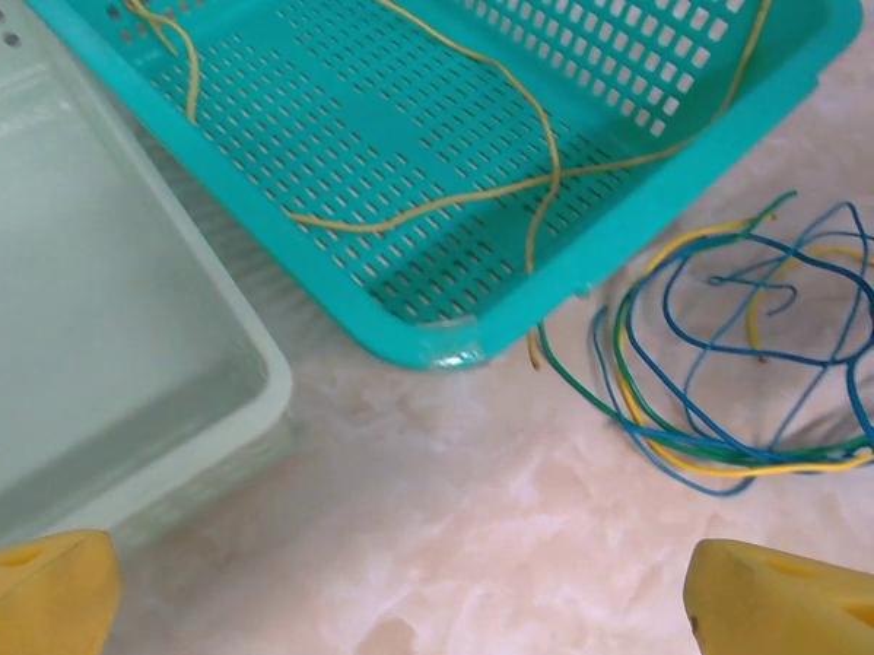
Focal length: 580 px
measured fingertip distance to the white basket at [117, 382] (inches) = 8.9
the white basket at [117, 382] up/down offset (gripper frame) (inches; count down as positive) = 2.4
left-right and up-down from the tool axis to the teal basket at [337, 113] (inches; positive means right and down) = [-1.5, -2.0]
